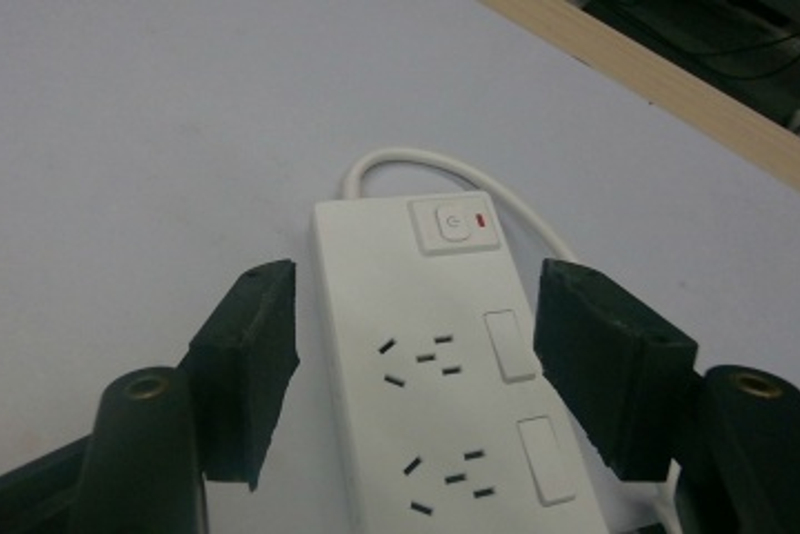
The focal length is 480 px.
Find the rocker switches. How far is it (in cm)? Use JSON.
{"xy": [512, 341], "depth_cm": 19.4}
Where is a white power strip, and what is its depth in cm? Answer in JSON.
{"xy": [452, 377], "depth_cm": 18.5}
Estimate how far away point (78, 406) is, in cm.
18.0
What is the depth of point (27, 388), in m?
0.180
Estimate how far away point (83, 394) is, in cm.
18.2
